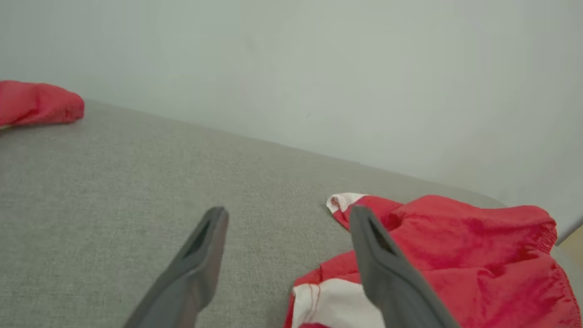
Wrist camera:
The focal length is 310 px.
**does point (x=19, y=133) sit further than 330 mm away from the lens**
No.

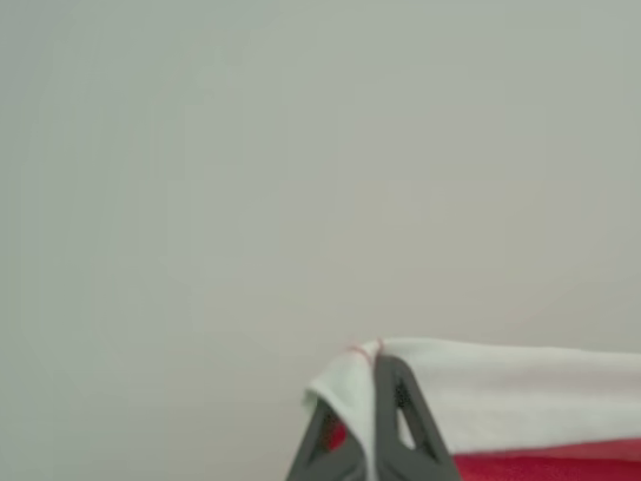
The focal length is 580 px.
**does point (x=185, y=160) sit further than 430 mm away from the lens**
No.

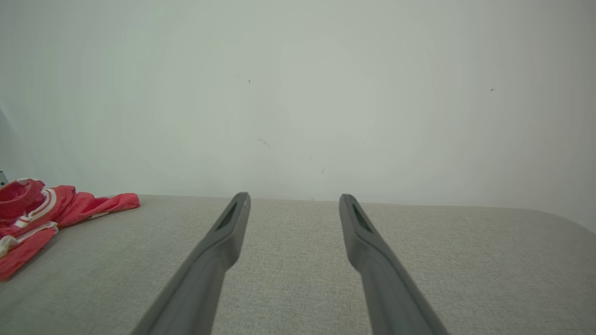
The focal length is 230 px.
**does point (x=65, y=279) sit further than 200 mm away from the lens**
Yes.

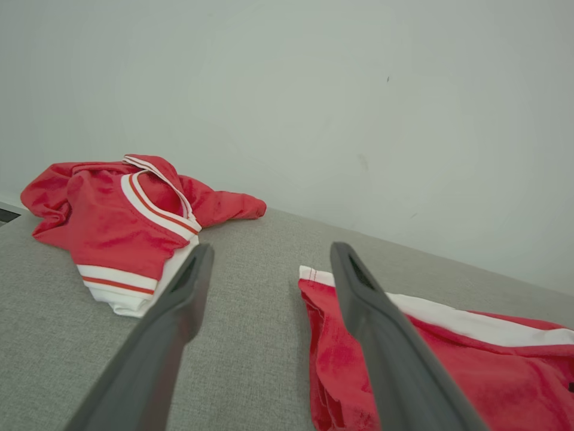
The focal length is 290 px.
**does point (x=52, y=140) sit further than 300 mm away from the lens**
Yes.

